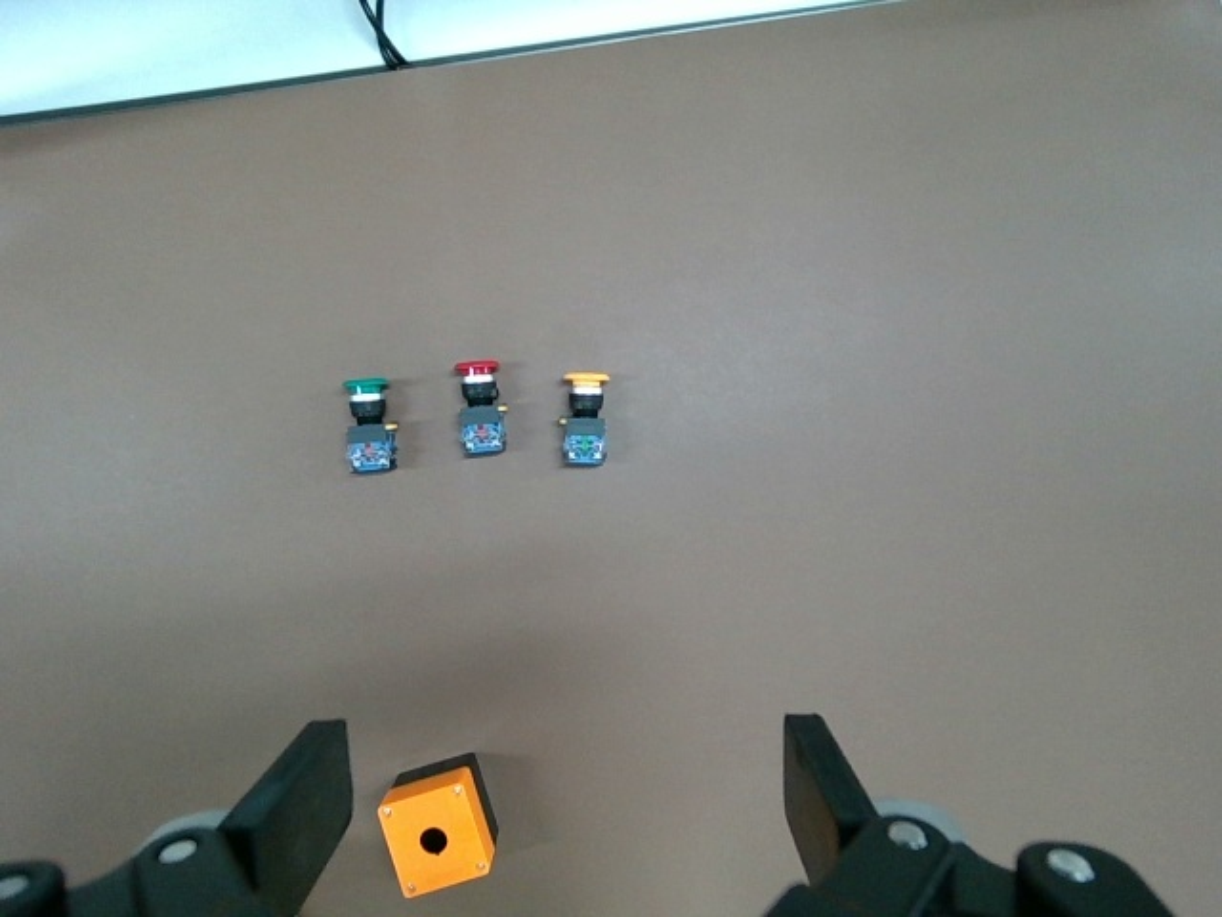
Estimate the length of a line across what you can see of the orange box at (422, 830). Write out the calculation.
True size ≈ 8.3 cm
Edges: (387, 841), (489, 810)
Apparent size = √((489 − 387)² + (841 − 810)²) = 107 px
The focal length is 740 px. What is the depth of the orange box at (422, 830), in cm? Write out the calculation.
Depth = focal length × true size / apparent size = 740 × 8.3 / 107 = 57.4 cm
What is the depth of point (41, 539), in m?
0.64
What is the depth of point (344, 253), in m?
0.64
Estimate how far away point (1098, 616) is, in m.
0.66
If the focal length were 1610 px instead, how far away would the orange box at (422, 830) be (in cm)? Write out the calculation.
Depth = focal length × true size / apparent size = 1610 × 8.3 / 107 = 124.9 cm
